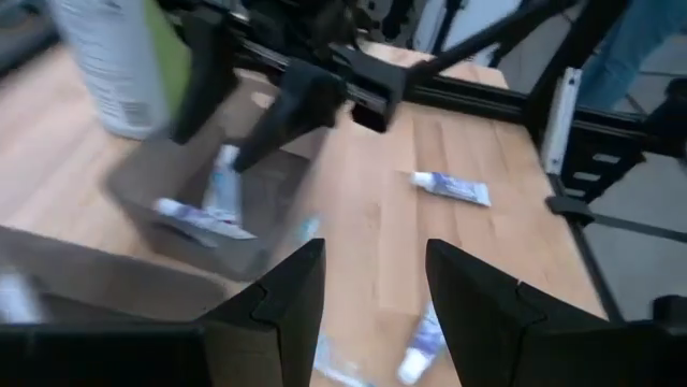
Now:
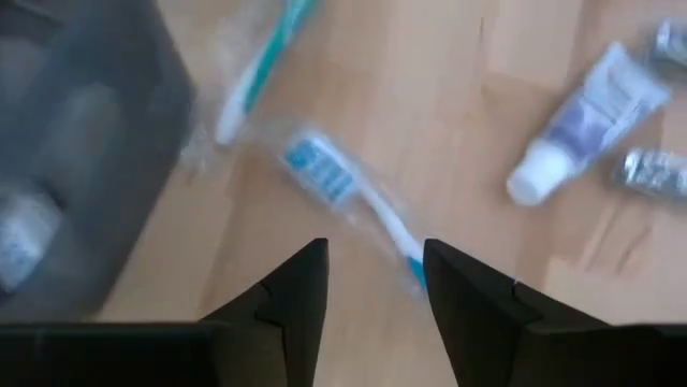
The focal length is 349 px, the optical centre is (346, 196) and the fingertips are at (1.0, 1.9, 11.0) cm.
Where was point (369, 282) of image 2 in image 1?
out of view
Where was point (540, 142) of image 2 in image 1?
[409, 349]
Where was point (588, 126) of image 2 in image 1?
[432, 334]
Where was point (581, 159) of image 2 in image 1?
[430, 356]
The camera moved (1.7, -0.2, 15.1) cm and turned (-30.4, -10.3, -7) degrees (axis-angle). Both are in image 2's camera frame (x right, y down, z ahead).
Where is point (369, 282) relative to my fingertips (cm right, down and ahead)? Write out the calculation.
Match in image 1: out of view, so can't triangulate
Depth by eye ~ 14.4 cm
Right of the camera = (x - centre x) * depth / focal length = (369 - 346) * 14.4 / 349 = 0.9 cm
Down from the camera = (y - centre y) * depth / focal length = (282 - 196) * 14.4 / 349 = 3.5 cm
Offset = (right, down, depth) - fingertips = (0.9, 3.5, 14.4) - (1.0, 1.9, 11.0) = (-0.1, 1.6, 3.4) cm
Between the fingers? no
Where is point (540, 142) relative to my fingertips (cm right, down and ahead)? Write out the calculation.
Match in image 1: (409, 349)
Lens distortion: small
Corrected for the turn = (409, 349) rotated by (30.4, 10.3, 7) degrees = (462, 167)
Parallax in x = 462 - 540 = -78 px
Pixels from centre = 462 - 346 = 116 px
Depth = (focal length * move right - pixels from centre * move ahead) / parallax = (349 * 1.7 - 116 * 15.1) / (-78) = (593.3 - 1751.6) / (-78) = -1158.3 / (-78) = 14.8 cm
Right of the camera = (x - centre x) * depth / focal length = (540 - 346) * 14.8 / 349 = 8.2 cm
Down from the camera = (y - centre y) * depth / focal length = (142 - 196) * 14.8 / 349 = -2.3 cm
Offset = (right, down, depth) - fingertips = (8.2, -2.3, 14.8) - (1.0, 1.9, 11.0) = (7.2, -4.2, 3.8) cm
Between the fingers? no
